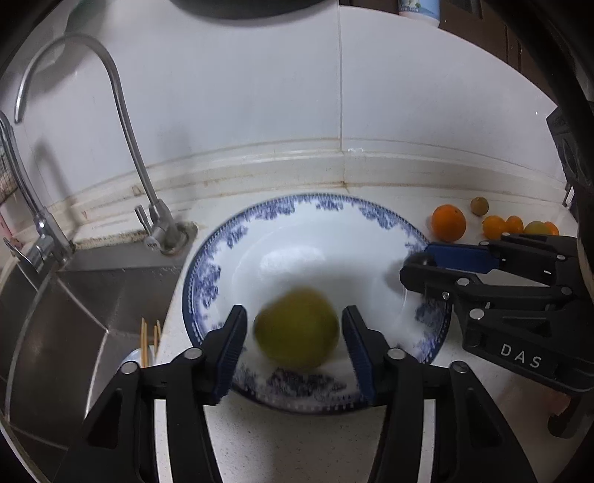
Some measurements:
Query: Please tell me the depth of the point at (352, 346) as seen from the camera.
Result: Its depth is about 0.092 metres.
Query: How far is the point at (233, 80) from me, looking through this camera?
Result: 0.199 metres.
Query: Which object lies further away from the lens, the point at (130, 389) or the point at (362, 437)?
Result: It's the point at (362, 437).
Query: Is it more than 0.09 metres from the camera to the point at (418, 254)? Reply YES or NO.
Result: YES
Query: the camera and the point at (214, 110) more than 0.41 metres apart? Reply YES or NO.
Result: NO
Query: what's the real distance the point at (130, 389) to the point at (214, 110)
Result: It's about 0.279 metres.
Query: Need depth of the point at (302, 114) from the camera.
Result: Estimated at 0.236 metres.
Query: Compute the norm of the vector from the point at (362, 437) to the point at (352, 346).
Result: The distance is about 0.065 metres.
